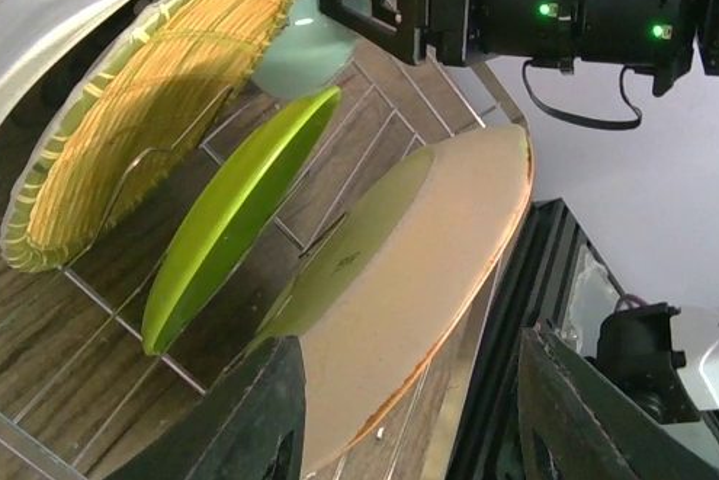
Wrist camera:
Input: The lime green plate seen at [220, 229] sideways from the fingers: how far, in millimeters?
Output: Maybe 68 mm to the left.
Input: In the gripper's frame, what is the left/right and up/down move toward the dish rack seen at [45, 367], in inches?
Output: To center the dish rack seen at [45, 367] on the tool axis, the gripper moves 6.5 in to the left and 4.8 in down.
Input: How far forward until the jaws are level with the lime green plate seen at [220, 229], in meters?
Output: The lime green plate seen at [220, 229] is 0.103 m ahead.
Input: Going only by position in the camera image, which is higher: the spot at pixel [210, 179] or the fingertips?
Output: The spot at pixel [210, 179] is higher in the camera image.
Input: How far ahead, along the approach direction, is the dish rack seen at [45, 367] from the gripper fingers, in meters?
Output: Still 0.121 m.
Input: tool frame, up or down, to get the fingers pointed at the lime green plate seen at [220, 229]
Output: To aim directly at the lime green plate seen at [220, 229], the end effector must shift, in its own frame, down.
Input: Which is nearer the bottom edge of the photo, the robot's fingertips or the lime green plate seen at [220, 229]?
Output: The robot's fingertips are nearer the bottom of the photo than the lime green plate seen at [220, 229].
